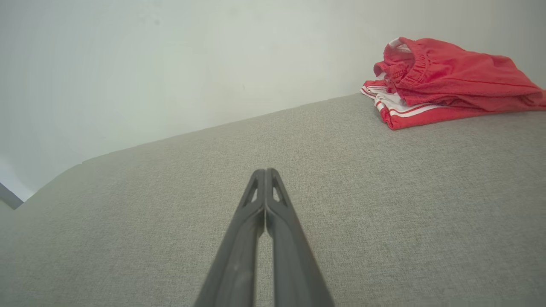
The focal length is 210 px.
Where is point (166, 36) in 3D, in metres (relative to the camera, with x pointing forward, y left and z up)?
(0.541, 0.279, 0.345)

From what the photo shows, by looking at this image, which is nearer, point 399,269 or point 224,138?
point 399,269

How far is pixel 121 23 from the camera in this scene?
52.8 centimetres

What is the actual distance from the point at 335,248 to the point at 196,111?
2.001 feet

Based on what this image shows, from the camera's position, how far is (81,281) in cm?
20.5

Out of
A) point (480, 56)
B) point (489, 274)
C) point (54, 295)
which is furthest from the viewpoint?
point (480, 56)

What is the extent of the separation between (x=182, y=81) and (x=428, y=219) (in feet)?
2.132

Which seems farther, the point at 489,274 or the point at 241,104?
the point at 241,104

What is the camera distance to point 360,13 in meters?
0.493

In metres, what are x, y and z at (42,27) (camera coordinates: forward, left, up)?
(0.532, 0.628, 0.382)

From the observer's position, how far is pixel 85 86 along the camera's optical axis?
2.023 feet

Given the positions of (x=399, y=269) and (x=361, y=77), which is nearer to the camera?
(x=399, y=269)

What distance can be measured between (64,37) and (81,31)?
5.8 centimetres

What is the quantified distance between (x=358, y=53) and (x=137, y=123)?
69.2cm

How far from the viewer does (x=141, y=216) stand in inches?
9.97

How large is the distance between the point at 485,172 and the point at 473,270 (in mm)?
107

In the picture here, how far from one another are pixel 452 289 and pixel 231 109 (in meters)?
0.623

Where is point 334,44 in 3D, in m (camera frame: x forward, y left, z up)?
(0.533, -0.155, 0.316)

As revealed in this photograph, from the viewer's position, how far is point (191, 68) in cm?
58.4

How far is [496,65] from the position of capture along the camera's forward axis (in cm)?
26.3

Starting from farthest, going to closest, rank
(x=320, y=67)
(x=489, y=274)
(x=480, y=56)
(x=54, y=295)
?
1. (x=320, y=67)
2. (x=480, y=56)
3. (x=54, y=295)
4. (x=489, y=274)

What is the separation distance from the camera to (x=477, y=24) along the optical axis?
1.578 feet

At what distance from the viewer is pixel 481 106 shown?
9.95 inches
